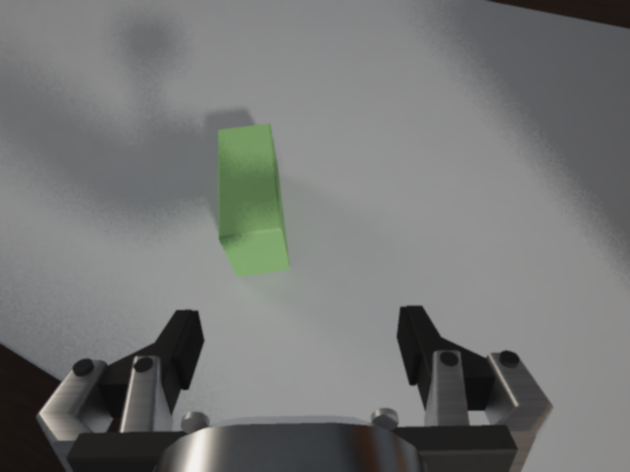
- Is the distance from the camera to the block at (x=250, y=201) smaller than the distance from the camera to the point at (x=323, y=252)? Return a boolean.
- True
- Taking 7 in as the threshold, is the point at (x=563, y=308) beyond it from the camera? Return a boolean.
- True
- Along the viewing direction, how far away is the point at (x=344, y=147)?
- About 37.1 cm.
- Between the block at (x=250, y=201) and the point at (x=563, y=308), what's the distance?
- They're about 23.6 cm apart.
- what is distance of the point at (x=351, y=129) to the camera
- Looks like 38.4 cm.
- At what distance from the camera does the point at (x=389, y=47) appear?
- Approximately 45.2 cm.
